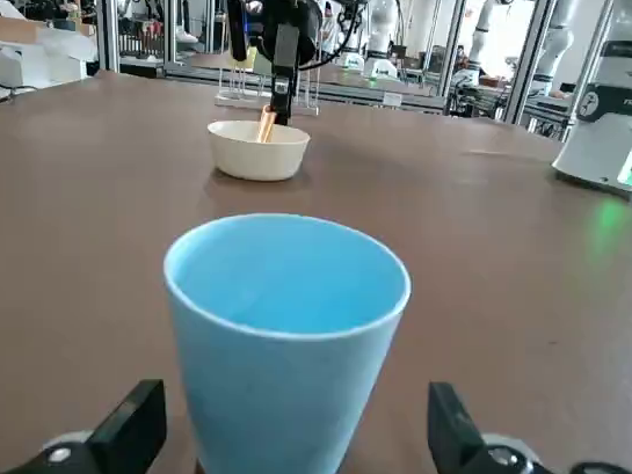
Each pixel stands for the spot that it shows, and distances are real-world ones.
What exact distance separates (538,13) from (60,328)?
1.435 m

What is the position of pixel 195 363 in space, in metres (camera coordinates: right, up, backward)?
(-0.034, -0.035, -0.126)

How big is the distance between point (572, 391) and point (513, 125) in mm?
1234

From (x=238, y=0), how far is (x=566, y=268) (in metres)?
0.487

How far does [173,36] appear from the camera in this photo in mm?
1897

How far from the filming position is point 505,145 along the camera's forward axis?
0.968 meters

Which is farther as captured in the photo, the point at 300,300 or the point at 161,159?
the point at 161,159

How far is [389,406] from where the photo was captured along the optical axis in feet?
0.684

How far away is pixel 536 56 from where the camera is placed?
4.225 ft

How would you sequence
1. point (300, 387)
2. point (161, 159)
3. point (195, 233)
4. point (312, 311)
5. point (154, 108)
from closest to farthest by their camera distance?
point (300, 387) → point (195, 233) → point (312, 311) → point (161, 159) → point (154, 108)

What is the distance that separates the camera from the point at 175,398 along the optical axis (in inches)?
7.76

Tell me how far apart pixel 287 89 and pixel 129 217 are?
30.6 cm

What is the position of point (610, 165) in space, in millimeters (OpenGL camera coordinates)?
(439, 107, -659)

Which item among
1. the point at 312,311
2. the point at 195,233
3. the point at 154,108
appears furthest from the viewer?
the point at 154,108

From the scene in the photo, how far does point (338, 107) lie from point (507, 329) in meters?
1.013

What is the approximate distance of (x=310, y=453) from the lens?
5.56 inches

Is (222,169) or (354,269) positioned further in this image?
(222,169)

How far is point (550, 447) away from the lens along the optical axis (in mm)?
195

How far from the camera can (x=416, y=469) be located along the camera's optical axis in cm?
17.7

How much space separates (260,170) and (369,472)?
36.9 cm

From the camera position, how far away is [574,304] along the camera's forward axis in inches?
12.82

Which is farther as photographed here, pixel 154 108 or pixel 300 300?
pixel 154 108

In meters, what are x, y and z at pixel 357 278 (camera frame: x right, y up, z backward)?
(0.015, -0.015, -0.164)
